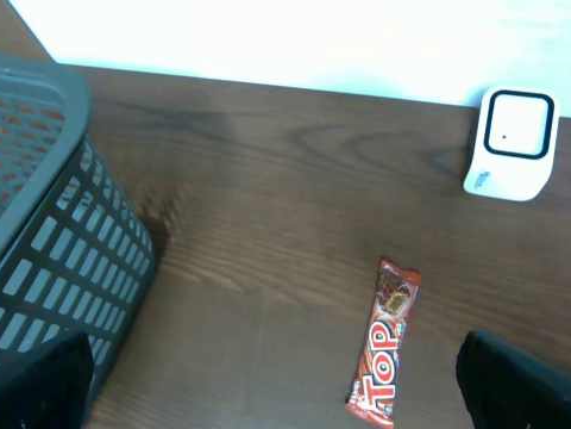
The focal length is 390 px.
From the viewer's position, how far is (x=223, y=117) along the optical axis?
634 millimetres

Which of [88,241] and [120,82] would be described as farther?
[120,82]

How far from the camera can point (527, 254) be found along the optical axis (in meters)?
0.483

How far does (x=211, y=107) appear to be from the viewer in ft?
2.120

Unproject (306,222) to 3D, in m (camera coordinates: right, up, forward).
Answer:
(0.028, -0.011, 0.532)

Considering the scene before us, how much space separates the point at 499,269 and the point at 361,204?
186mm

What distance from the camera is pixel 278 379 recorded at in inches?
17.53

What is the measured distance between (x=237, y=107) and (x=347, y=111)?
18.1cm

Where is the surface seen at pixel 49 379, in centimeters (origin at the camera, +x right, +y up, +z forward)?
(-5.1, -3.5, 8.0)

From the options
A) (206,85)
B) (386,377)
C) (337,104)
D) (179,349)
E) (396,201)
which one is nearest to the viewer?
(386,377)

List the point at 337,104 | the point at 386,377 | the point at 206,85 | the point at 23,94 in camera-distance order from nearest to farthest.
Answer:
the point at 23,94, the point at 386,377, the point at 337,104, the point at 206,85

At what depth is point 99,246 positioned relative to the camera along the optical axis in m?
0.362

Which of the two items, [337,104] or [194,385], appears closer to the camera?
[194,385]

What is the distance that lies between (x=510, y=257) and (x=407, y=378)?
0.198m

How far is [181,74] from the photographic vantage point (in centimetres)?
69.2

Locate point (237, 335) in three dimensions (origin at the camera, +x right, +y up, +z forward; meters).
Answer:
(-0.060, -0.148, 0.473)

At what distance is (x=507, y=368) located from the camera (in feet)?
0.259

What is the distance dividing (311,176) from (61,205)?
343 millimetres

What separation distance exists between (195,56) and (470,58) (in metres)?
0.423

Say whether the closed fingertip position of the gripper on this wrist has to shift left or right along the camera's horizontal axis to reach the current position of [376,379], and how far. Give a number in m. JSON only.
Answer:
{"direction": "right", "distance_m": 0.102}

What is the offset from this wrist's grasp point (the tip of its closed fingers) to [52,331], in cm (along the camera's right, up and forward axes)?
(-19.8, -6.8, 23.1)

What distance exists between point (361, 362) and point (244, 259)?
0.636ft

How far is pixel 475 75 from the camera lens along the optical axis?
549 millimetres

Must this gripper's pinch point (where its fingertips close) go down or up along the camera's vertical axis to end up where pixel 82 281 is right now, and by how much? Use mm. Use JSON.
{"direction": "down", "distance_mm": 28}

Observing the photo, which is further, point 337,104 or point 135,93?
point 135,93

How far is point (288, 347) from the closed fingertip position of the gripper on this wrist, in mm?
386

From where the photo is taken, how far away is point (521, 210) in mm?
510
